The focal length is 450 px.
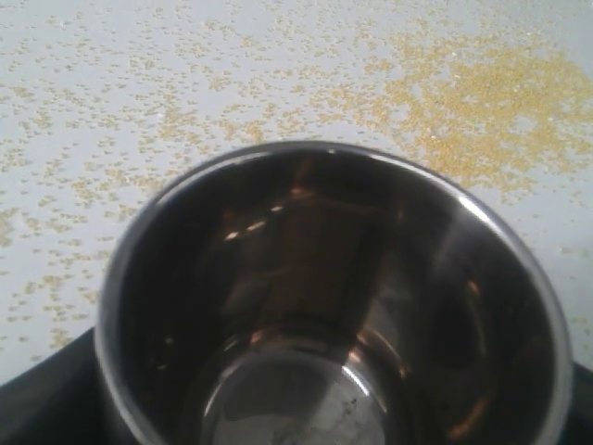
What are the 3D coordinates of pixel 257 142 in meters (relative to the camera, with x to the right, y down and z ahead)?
(-0.018, -0.028, 0.211)

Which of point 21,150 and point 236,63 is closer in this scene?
point 21,150

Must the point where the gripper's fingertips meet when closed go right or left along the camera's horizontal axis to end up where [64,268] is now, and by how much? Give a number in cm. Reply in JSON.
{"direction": "left", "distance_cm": 8.2}

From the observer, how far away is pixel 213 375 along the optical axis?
120 millimetres

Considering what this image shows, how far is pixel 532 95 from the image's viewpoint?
24.8 cm

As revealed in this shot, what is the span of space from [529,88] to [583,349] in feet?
0.52

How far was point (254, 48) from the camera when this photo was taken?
27.1 cm

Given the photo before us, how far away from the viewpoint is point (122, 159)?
0.651ft

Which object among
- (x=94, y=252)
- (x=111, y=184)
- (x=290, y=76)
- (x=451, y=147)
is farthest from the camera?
(x=290, y=76)

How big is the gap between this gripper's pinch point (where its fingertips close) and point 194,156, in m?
0.11

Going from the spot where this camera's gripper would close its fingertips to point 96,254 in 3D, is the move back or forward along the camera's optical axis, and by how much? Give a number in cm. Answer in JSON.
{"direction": "forward", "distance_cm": 4.4}

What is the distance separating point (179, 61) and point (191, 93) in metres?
0.03

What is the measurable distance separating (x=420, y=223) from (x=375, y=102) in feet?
0.49

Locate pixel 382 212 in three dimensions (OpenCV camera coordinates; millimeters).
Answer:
(20, 2, 103)

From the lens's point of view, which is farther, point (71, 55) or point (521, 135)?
point (71, 55)

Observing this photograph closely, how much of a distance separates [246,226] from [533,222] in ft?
0.43

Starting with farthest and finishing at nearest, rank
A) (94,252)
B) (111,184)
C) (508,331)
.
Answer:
(111,184) > (94,252) > (508,331)

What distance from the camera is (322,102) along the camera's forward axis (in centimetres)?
23.6

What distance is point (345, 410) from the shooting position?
0.07 m

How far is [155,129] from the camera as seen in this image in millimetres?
214

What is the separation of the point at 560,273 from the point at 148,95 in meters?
0.20

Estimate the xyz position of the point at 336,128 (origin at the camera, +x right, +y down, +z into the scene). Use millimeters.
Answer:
(20, -36, 221)

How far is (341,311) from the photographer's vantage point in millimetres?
122

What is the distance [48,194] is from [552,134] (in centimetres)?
23.0

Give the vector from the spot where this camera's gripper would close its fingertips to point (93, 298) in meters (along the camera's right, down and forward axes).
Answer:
(-0.068, 0.000, 0.032)

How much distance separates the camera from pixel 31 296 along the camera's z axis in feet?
0.50

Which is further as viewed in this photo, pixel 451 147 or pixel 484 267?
pixel 451 147
